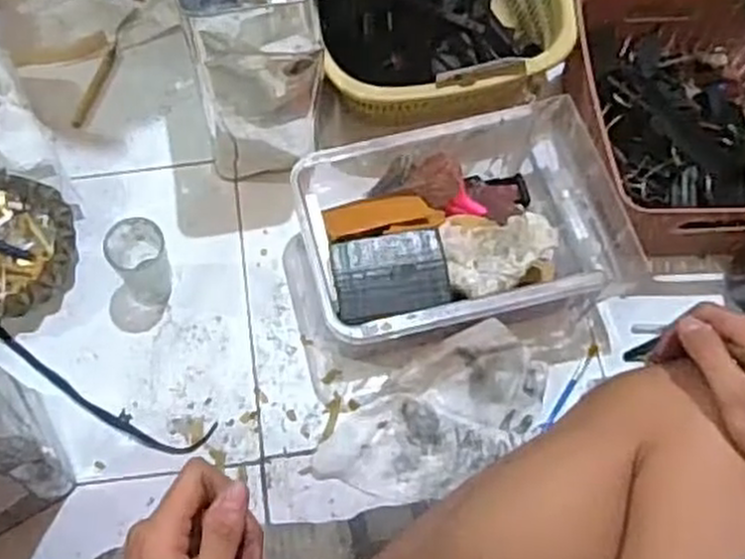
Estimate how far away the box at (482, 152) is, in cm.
68.2
